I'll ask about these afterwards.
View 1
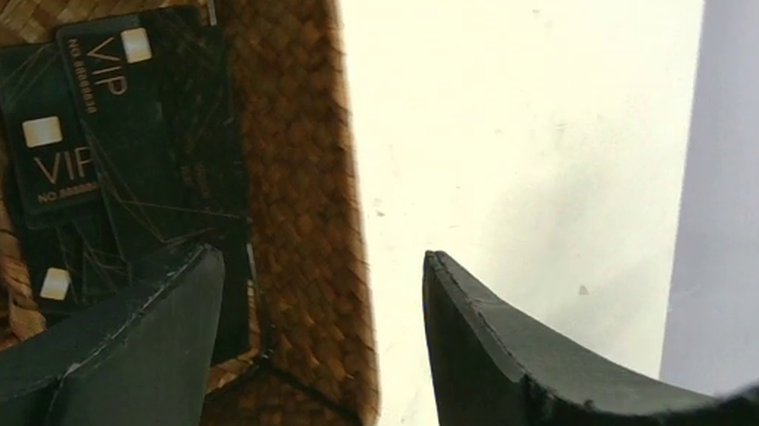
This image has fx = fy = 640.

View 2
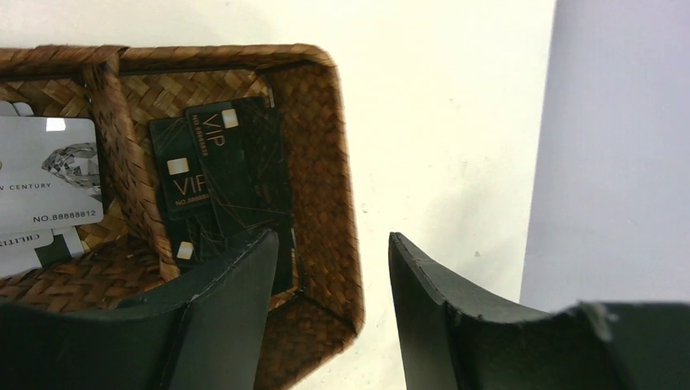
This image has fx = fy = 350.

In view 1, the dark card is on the left.
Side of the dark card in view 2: left.
